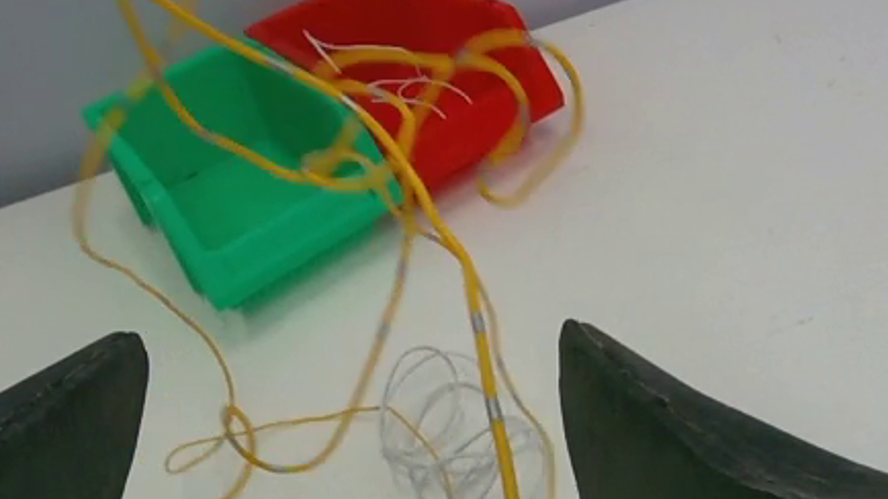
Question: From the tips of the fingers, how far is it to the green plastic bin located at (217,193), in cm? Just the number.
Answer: 41.2

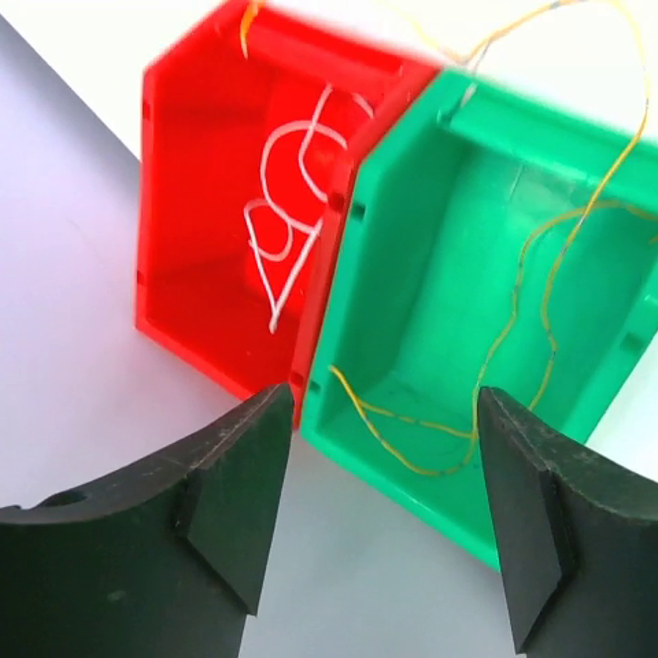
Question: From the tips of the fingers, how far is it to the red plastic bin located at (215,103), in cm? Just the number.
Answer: 20.0

